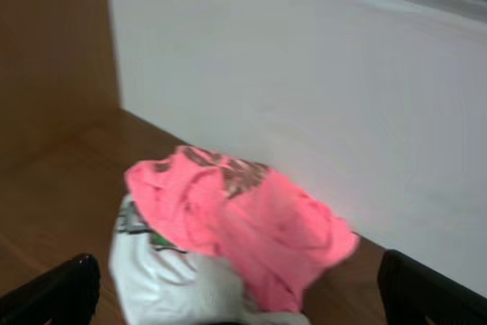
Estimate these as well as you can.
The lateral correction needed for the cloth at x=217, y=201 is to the left.
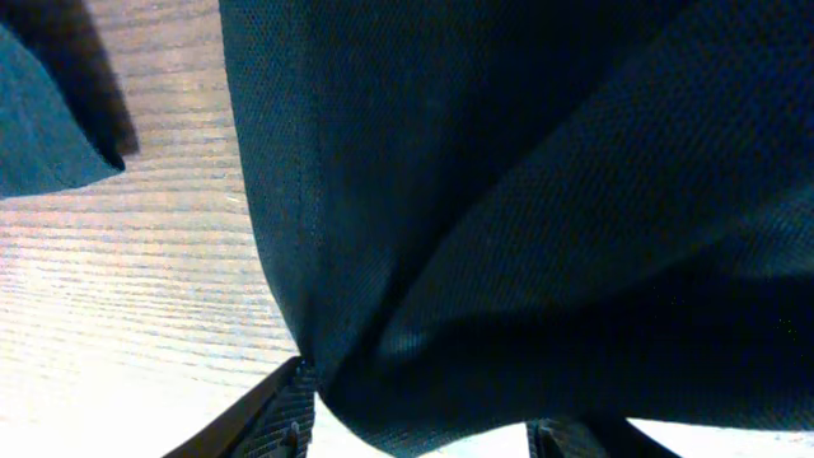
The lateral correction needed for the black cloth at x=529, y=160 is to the right.
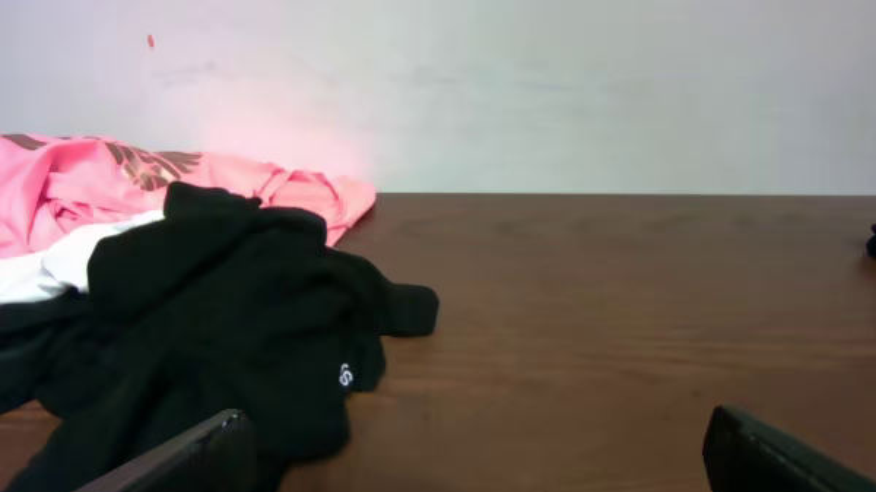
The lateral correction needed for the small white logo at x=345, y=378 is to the left.
